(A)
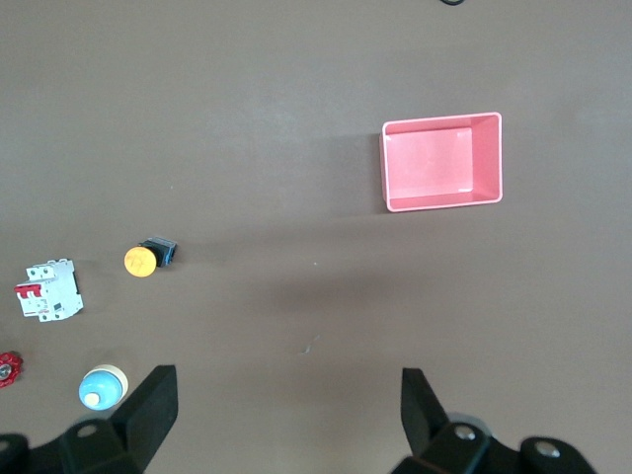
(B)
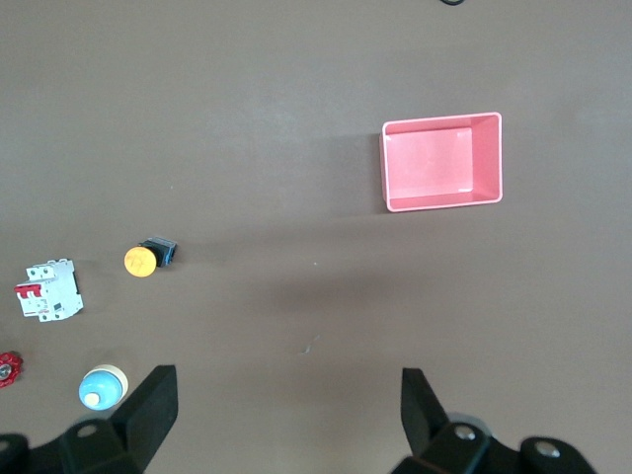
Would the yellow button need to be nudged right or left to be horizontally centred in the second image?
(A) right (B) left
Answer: (A) right
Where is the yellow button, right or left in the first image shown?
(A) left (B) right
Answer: (A) left
